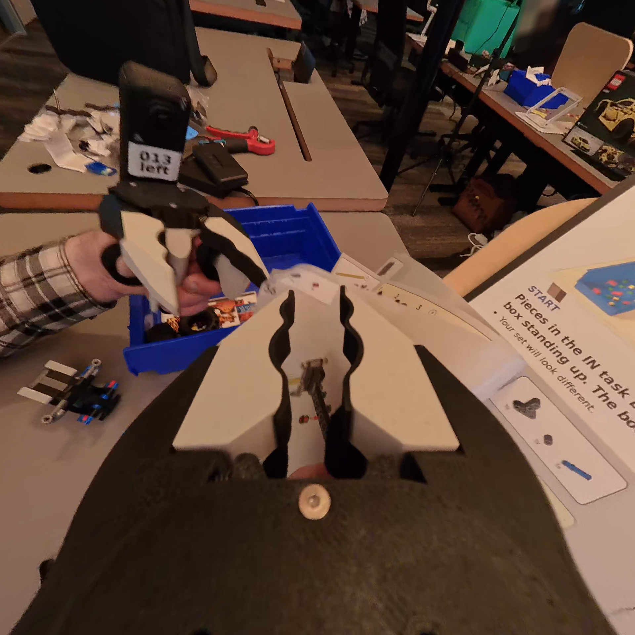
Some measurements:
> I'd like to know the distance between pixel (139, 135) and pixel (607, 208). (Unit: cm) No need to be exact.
My estimate is 30 cm.
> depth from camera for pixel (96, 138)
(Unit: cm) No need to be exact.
It's roughly 55 cm from the lens.
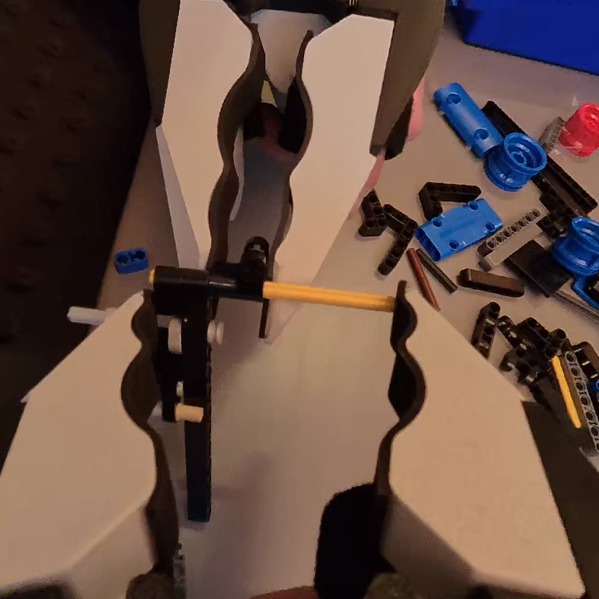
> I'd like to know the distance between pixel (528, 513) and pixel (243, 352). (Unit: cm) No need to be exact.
My estimate is 16 cm.
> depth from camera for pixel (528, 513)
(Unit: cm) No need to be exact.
It's roughly 7 cm from the lens.
